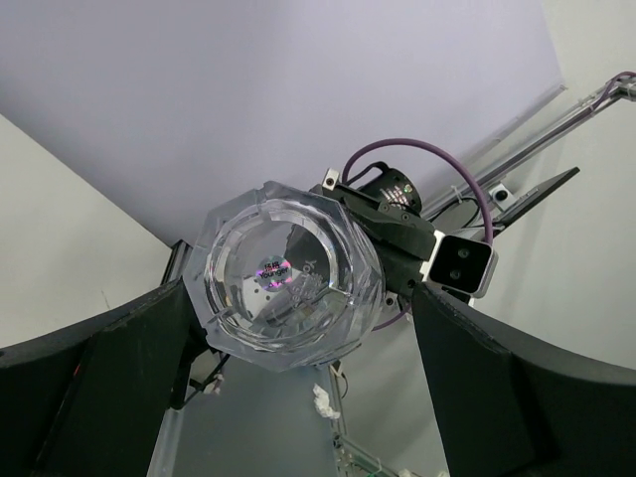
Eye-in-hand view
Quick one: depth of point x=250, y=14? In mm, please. about 651 mm
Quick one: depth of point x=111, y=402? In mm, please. about 91 mm
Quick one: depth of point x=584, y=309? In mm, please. about 1263 mm
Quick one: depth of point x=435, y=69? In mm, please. about 755 mm
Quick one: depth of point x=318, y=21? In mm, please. about 673 mm
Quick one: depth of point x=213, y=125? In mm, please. about 737 mm
